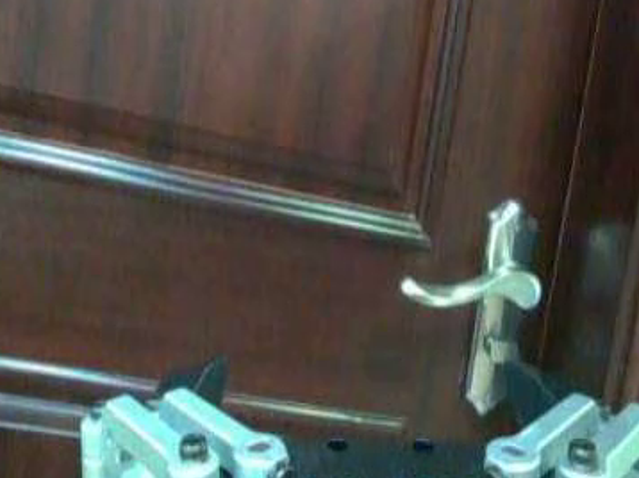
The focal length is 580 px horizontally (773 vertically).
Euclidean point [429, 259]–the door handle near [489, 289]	5.8 cm
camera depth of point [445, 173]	49.9 cm
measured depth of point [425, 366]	52.9 cm
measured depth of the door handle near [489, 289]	48.0 cm
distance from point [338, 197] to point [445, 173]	9.4 cm
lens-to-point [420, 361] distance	52.7 cm
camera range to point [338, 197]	49.5 cm
